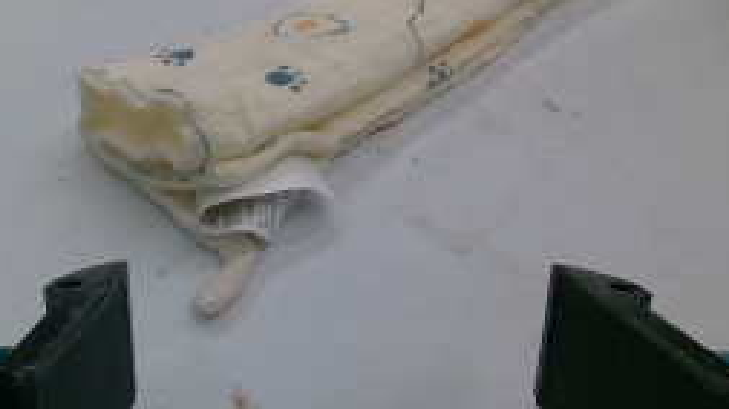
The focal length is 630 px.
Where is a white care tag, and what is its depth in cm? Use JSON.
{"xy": [243, 208], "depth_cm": 19.8}
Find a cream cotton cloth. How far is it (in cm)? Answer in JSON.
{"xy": [292, 84], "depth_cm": 21.5}
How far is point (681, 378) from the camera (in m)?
0.073
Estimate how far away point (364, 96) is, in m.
0.230
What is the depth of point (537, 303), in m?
0.194
